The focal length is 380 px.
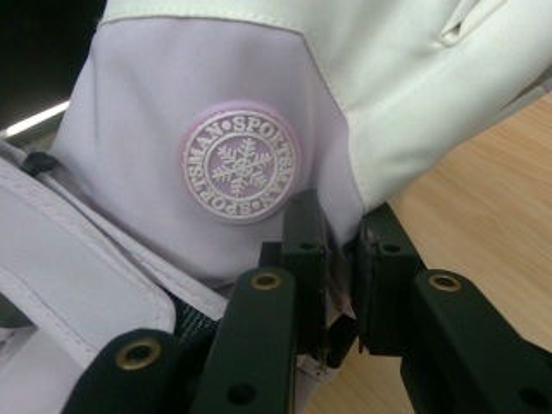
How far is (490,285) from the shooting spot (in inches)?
10.08

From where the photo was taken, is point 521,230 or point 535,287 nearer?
point 535,287

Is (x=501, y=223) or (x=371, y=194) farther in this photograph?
(x=501, y=223)

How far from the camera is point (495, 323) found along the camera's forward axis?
5.9cm

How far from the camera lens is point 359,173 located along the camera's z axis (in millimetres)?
89

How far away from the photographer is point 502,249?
0.886 feet

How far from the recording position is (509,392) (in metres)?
0.046

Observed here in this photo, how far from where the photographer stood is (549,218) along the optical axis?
0.918 ft

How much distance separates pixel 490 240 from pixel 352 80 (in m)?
0.246

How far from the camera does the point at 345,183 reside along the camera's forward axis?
92mm

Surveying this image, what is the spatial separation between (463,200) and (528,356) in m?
0.272

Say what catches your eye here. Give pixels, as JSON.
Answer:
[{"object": "round snowflake badge", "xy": [240, 163]}]

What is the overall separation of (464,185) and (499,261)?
0.231 ft

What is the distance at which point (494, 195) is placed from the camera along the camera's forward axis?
29.6 cm

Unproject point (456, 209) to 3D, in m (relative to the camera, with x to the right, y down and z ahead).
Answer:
(0.145, 0.002, 0.292)

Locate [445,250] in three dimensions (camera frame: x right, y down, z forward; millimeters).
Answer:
(128, 33, 274)

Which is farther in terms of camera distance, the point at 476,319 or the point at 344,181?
the point at 344,181

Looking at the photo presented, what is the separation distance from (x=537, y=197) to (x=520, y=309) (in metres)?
0.101
